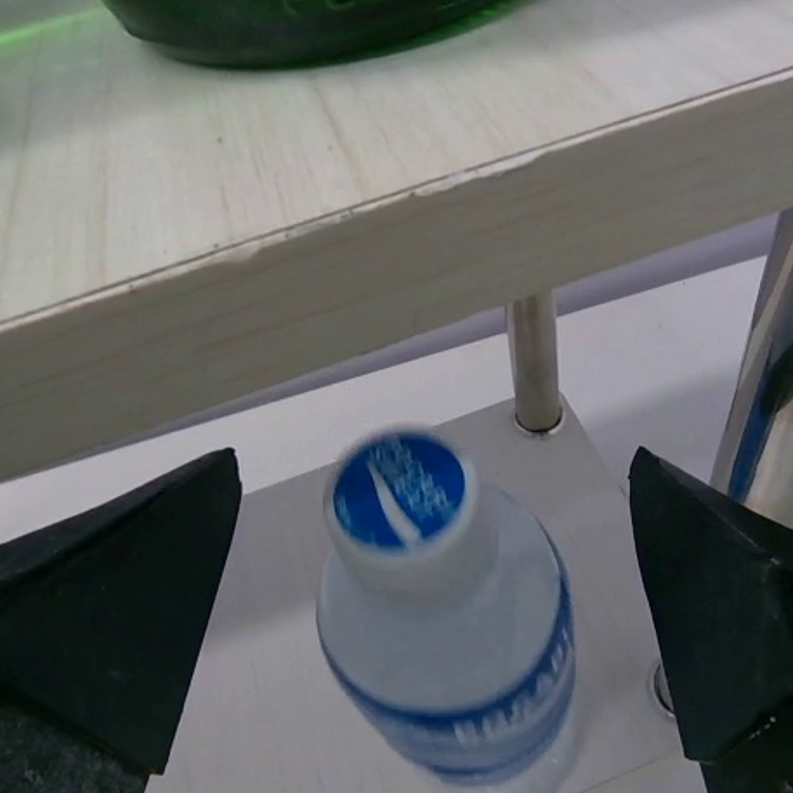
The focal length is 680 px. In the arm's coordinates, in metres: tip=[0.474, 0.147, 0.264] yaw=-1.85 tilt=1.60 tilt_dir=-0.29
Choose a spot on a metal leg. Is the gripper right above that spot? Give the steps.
Metal leg: at (531, 316)
Spot straight below the gripper: (519, 718)
Offset right in the image ≈ 0.023 m
Offset up in the image ≈ 0.144 m
Image right, in the arm's axes = (cos(yaw), sin(yaw)) = (cos(-1.85), sin(-1.85)) = (-0.276, -0.961)
Image up, in the arm's axes = (-sin(yaw), cos(yaw)) = (0.961, -0.276)
Move = offset right · image right + offset up · image up = 0.023 · (-0.276, -0.961) + 0.144 · (0.961, -0.276) = (0.132, -0.062) m
Target = tip + move = (0.474, 0.147) + (0.132, -0.062) = (0.606, 0.085) m
Distance to move = √(0.132² + (-0.062)²) = 0.146 m
Lined up (within 0.02 m)? 0.146 ≥ 0.02, so no
